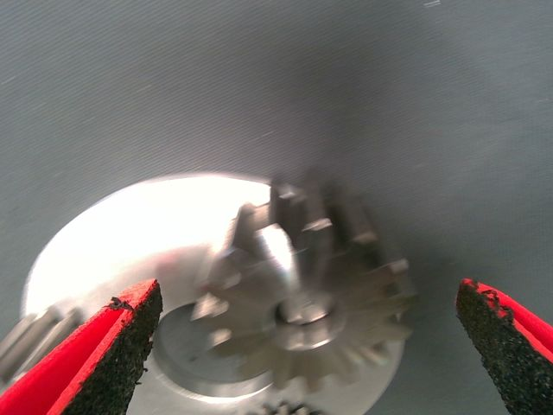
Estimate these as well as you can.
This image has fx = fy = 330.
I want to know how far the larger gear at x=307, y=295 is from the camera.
7.3 centimeters
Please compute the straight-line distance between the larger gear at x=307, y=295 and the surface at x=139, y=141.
6.4 centimeters
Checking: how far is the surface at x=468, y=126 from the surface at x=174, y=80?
8.7 centimeters
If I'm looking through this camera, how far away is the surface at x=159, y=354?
12.5 centimeters
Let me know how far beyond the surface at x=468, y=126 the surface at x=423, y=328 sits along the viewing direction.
3.0 centimeters
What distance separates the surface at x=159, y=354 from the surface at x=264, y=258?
8.4 centimeters
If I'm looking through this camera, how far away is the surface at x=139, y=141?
9.6 centimeters
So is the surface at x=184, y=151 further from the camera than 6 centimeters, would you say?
yes
